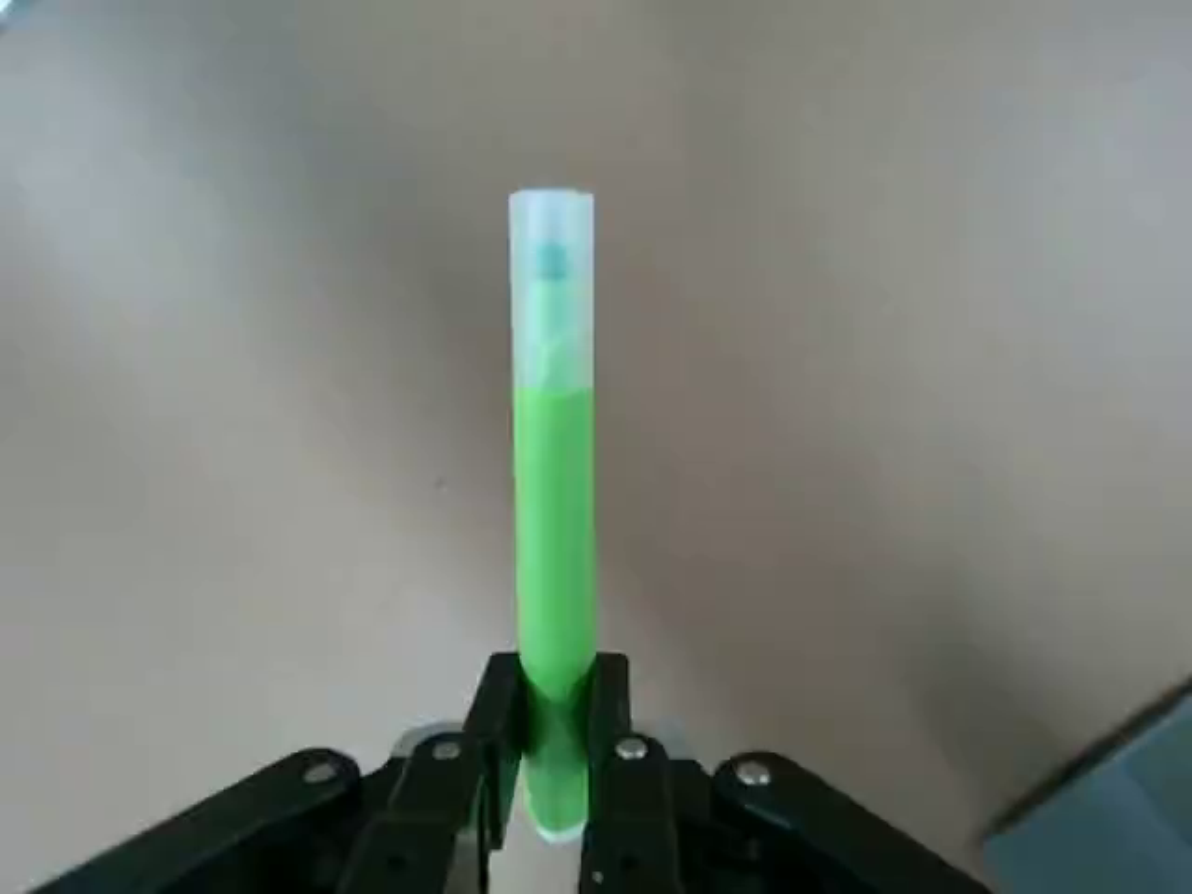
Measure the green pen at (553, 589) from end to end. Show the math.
Real span ≈ 12.4 cm
Endpoints: (550, 188), (556, 838)
Span in the image = √((556 − 550)² + (838 − 188)²) = 650 px
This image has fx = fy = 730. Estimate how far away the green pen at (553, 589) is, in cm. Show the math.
Depth = focal length × real span ÷ span in the image = 730 × 12.4 ÷ 650 = 13.9 cm
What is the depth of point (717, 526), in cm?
35.2
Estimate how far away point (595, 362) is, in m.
0.345
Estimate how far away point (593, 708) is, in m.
0.126
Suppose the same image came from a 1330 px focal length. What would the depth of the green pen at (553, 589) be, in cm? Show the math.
Depth = focal length × real span ÷ span in the image = 1330 × 12.4 ÷ 650 = 25.4 cm
